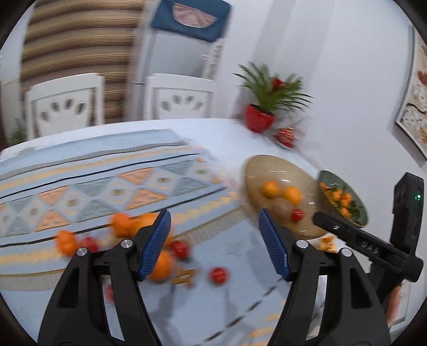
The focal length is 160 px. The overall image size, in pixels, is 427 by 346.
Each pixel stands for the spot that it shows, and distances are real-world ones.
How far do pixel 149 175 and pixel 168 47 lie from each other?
98.1 centimetres

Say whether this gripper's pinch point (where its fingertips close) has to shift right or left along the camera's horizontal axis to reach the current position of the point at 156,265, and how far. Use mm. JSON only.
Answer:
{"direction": "left", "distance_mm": 71}

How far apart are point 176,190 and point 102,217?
15.8 cm

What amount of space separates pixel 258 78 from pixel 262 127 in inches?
9.49

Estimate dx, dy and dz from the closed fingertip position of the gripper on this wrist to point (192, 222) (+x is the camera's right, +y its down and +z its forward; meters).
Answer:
(-0.036, 0.058, 0.154)

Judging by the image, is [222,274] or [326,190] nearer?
[222,274]

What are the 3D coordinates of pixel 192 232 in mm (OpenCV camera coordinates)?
(-36, 106, 267)

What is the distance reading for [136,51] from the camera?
35.03 inches

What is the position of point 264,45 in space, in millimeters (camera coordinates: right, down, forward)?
(250, -618, 607)

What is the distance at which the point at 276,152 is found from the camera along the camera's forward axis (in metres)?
0.677

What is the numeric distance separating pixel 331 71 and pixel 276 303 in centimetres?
86.7

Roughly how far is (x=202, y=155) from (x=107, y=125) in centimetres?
35.3

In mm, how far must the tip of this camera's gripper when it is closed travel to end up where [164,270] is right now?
122

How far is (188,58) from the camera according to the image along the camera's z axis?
967 millimetres

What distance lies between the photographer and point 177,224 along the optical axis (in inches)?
10.71

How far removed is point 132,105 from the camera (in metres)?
1.031

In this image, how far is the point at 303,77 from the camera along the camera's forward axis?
0.630 meters

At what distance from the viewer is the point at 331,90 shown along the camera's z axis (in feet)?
1.779

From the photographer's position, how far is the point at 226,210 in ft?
1.074

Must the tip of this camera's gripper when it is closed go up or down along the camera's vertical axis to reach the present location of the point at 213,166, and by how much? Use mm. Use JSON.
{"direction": "up", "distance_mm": 45}

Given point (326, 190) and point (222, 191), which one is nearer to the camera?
point (222, 191)

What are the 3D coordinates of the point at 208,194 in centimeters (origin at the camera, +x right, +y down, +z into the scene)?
(-1.0, 5.2, 34.5)

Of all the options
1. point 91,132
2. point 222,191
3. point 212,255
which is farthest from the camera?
point 91,132

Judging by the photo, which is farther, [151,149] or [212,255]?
[151,149]

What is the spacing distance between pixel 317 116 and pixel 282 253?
2.587 ft

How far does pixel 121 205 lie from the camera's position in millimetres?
258

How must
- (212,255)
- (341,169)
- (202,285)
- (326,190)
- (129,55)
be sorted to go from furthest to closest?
(129,55) → (341,169) → (326,190) → (212,255) → (202,285)
